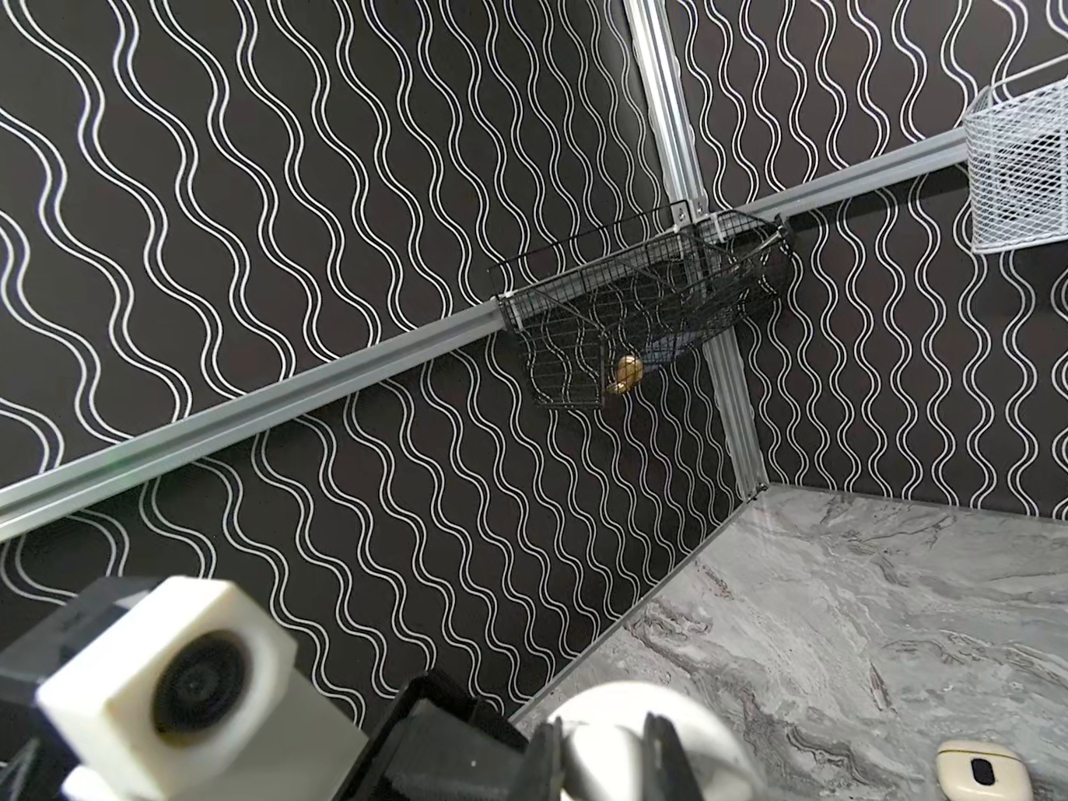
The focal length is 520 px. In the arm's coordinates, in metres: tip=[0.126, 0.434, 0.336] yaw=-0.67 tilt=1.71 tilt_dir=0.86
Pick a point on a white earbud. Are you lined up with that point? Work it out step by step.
White earbud: at (598, 795)
Spot straight below the gripper: below the picture
Error right in the picture ≈ 0.004 m
Error up in the picture ≈ -0.018 m, after correcting for the viewing angle (in raw pixels, the point is above the landing spot)
Picture right, in the arm's axes = (cos(yaw), sin(yaw)) = (cos(-0.67), sin(-0.67)) = (0.784, -0.621)
Picture up, in the arm's axes = (-sin(yaw), cos(yaw)) = (0.621, 0.784)
Move = error right * picture right + error up * picture up = 0.004 * (0.784, -0.621) + (-0.018) * (0.621, 0.784) = (-0.008, -0.017) m
New position = tip + move = (0.126, 0.434) + (-0.008, -0.017) = (0.118, 0.417) m
Length of the move = sqrt((-0.008)^2 + (-0.017)^2) = 0.019 m
Lined up (within 0.02 m)? 0.019 < 0.02, so yes
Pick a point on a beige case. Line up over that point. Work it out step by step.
Beige case: at (985, 778)
Spot straight below the gripper: below the picture
Error right in the picture ≈ 0.181 m
Error up in the picture ≈ 0.196 m
Picture right, in the arm's axes = (cos(yaw), sin(yaw)) = (cos(-0.67), sin(-0.67)) = (0.784, -0.621)
Picture up, in the arm's axes = (-sin(yaw), cos(yaw)) = (0.621, 0.784)
Move = error right * picture right + error up * picture up = 0.181 * (0.784, -0.621) + 0.196 * (0.621, 0.784) = (0.264, 0.041) m
New position = tip + move = (0.126, 0.434) + (0.264, 0.041) = (0.390, 0.475) m
Length of the move = sqrt(0.264^2 + 0.041^2) = 0.267 m
Already lined up (within 0.02 m)? 0.267 >= 0.02, so no
